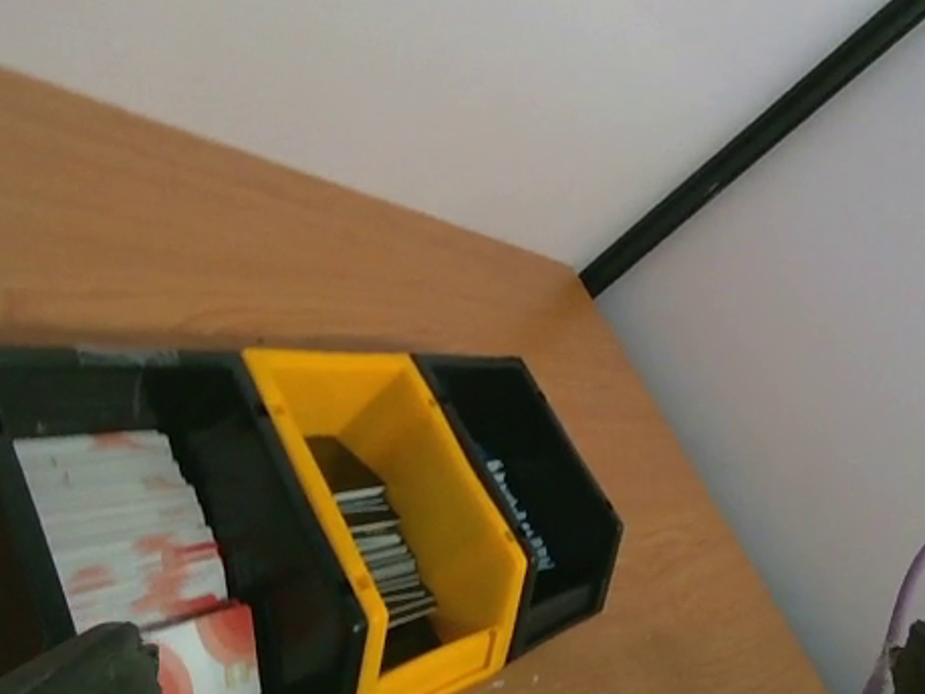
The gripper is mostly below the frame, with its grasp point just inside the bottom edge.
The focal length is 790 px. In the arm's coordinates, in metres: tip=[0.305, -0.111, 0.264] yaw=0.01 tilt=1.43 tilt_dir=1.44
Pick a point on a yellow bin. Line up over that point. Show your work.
Yellow bin: at (363, 400)
Going straight down, the gripper lands: below the image
Error right in the image ≈ 0.069 m
Error up in the image ≈ 0.312 m
Image right, in the arm's axes = (cos(yaw), sin(yaw)) = (cos(0.01), sin(0.01)) = (1.000, 0.010)
Image up, in the arm's axes = (-sin(yaw), cos(yaw)) = (-0.010, 1.000)
Move = error right * image right + error up * image up = 0.069 * (1.000, 0.010) + 0.312 * (-0.010, 1.000) = (0.066, 0.313) m
New position = tip + move = (0.305, -0.111) + (0.066, 0.313) = (0.371, 0.202) m
Length of the move = sqrt(0.066^2 + 0.313^2) = 0.320 m
Lined up already (within 0.02 m)? 0.320 >= 0.02, so no
